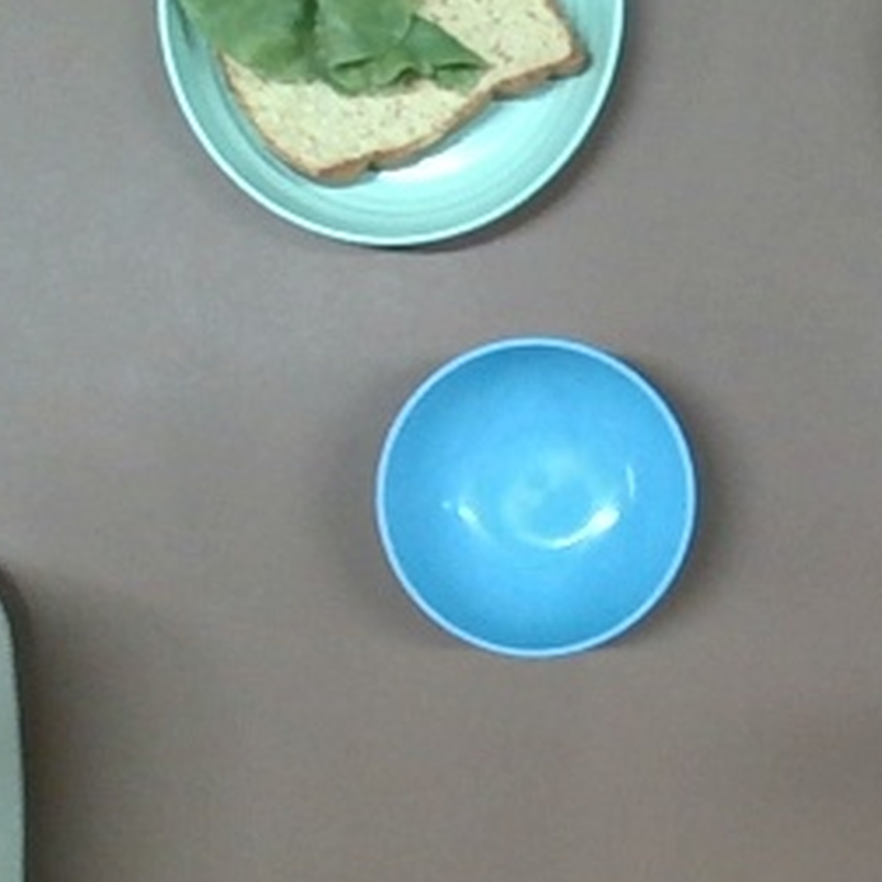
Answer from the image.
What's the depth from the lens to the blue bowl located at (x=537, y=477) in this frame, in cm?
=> I'd say 61.4 cm.
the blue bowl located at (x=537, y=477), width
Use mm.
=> It measures about 137 mm.
